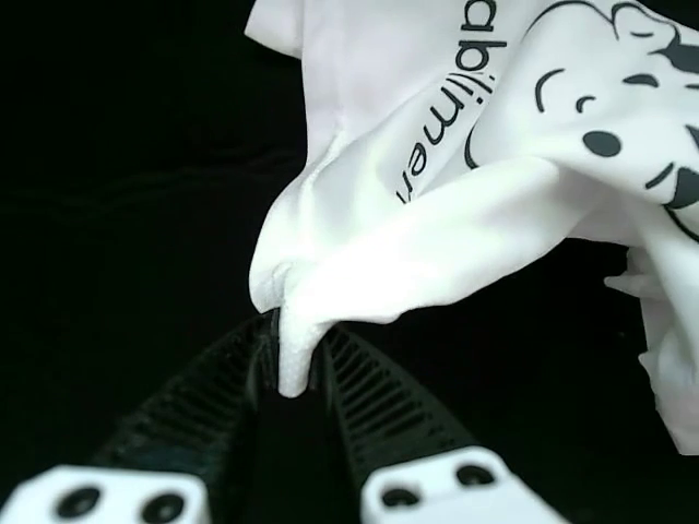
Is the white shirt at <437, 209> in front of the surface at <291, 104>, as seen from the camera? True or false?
True.
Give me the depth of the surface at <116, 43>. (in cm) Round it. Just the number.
22
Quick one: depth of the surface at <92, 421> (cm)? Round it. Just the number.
24
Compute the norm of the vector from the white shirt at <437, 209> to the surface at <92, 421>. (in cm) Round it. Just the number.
21
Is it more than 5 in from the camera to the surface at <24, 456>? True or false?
True.
